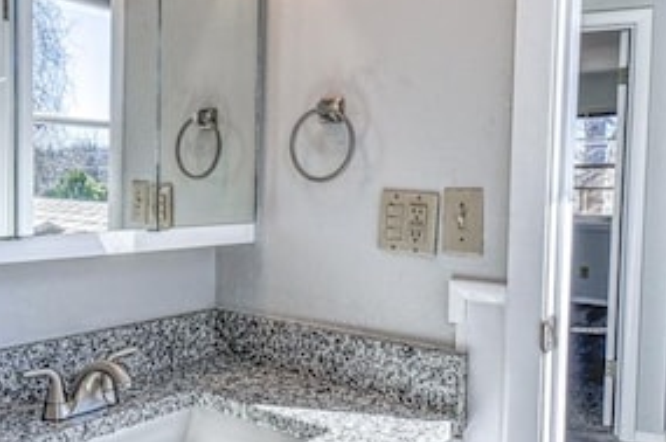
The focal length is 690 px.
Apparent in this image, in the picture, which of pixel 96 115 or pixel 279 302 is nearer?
pixel 96 115

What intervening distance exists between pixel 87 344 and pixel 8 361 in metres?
0.17

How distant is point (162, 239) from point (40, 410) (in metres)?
0.39

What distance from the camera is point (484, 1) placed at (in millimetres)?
1304

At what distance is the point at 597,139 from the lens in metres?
6.37

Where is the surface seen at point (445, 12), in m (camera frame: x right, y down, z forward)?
(0.20, -0.39, 1.34)

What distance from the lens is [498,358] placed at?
1304 millimetres

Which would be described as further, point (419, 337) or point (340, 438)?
point (419, 337)

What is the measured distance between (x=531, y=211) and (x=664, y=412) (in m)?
2.83

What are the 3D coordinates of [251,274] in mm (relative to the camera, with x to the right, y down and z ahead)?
(-198, 126, 1596)

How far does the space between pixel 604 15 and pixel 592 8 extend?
73mm

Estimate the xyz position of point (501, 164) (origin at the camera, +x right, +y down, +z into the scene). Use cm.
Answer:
(29, -10, 130)

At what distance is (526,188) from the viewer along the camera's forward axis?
1257 millimetres

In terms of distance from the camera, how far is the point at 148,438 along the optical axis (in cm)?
125

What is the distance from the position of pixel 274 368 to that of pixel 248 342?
10cm

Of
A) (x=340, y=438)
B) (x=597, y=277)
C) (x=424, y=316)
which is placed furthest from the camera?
(x=597, y=277)

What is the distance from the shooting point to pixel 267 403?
1.29 metres

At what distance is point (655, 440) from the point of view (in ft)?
11.8

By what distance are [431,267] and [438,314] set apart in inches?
3.6

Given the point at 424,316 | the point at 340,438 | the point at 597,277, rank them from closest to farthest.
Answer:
the point at 340,438, the point at 424,316, the point at 597,277

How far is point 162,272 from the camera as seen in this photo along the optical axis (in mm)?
1513

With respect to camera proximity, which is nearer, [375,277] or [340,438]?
[340,438]

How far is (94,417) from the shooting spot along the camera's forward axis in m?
1.15
